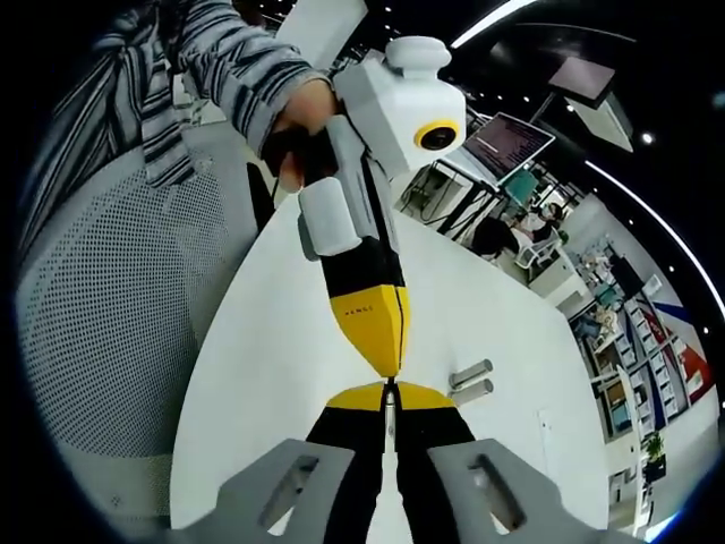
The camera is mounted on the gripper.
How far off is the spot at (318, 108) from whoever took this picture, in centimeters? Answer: It's 10.2cm away.
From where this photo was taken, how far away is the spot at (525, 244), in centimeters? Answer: About 211.2cm from the camera.
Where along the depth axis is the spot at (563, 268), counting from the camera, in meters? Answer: Somewhere near 2.616m.
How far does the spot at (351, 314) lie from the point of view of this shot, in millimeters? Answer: It's roughly 102mm from the lens.
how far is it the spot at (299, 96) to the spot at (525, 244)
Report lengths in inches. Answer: Just about 100.5in.
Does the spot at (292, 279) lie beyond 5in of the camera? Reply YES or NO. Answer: YES
